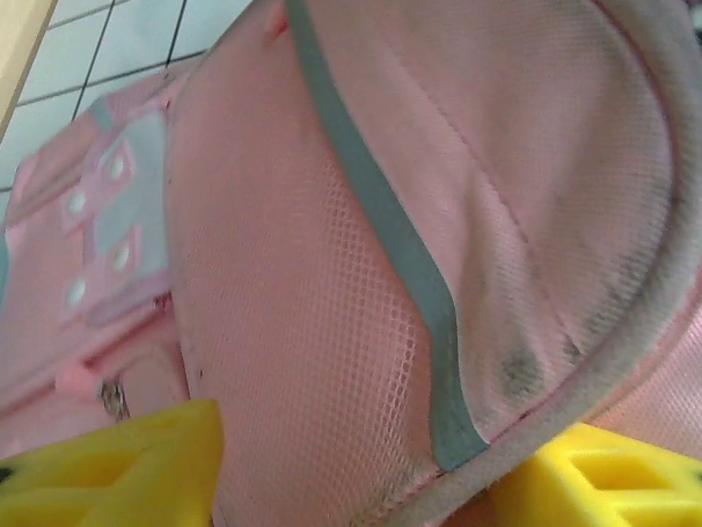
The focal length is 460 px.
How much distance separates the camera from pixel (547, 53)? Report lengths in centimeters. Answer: Around 8.9 cm
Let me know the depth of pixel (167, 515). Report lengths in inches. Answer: Around 2.7 in
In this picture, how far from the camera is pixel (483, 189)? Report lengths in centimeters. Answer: Around 9.3 cm
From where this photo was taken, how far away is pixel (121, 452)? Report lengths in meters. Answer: Around 0.071 m
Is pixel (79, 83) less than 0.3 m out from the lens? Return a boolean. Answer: False
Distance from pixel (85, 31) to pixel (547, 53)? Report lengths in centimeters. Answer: Around 51.0 cm
